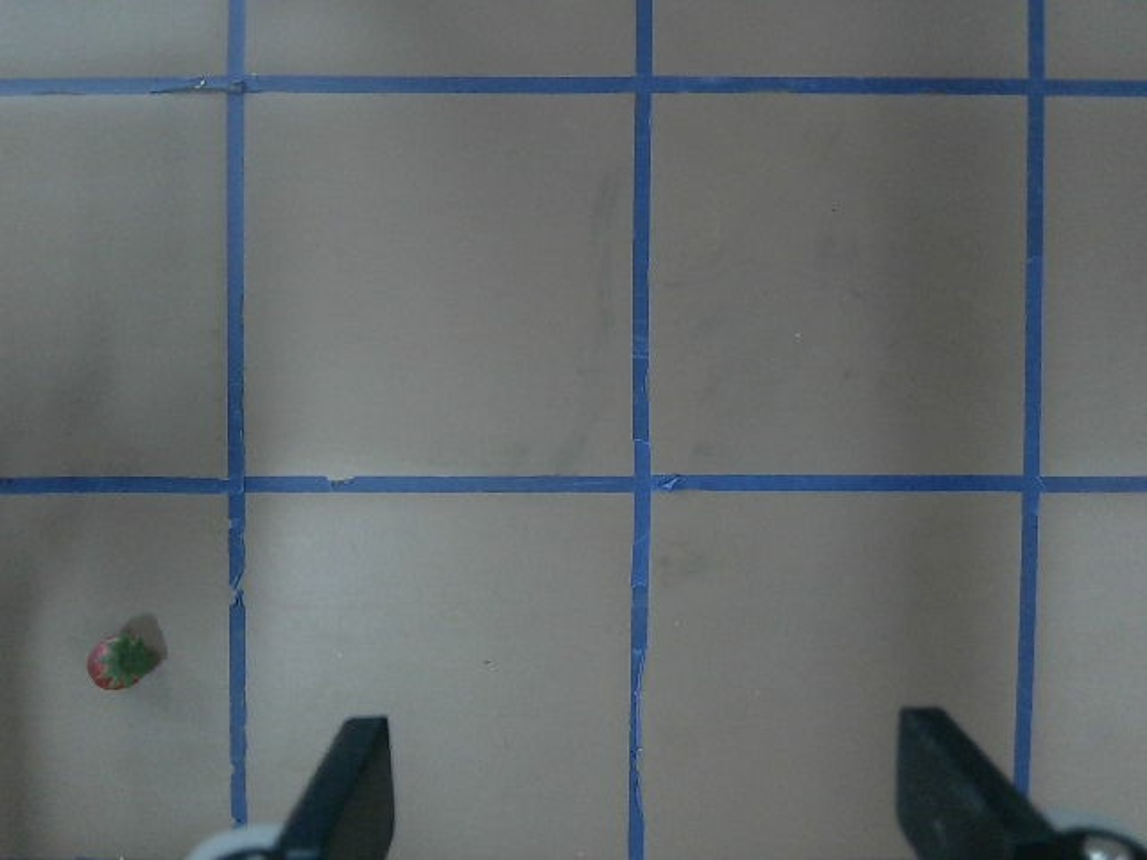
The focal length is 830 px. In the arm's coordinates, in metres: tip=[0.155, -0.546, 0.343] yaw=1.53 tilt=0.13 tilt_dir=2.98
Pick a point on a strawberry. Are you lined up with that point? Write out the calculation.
Strawberry: pixel (120, 658)
Going straight down, the gripper lands at: (594, 544)
Error right in the image ~ -0.274 m
Error up in the image ~ -0.058 m
Image right, in the arm's axes = (cos(yaw), sin(yaw)) = (cos(1.53), sin(1.53)) = (0.041, 0.999)
Image up, in the arm's axes = (-sin(yaw), cos(yaw)) = (-0.999, 0.041)
Move = error right * image right + error up * image up = -0.274 * (0.041, 0.999) + (-0.058) * (-0.999, 0.041) = (0.047, -0.276) m
New position = tip + move = (0.155, -0.546) + (0.047, -0.276) = (0.202, -0.822) m
Length of the move = sqrt(0.047**2 + (-0.276)**2) = 0.280 m
Lined up (within 0.02 m)? 0.280 >= 0.02, so no
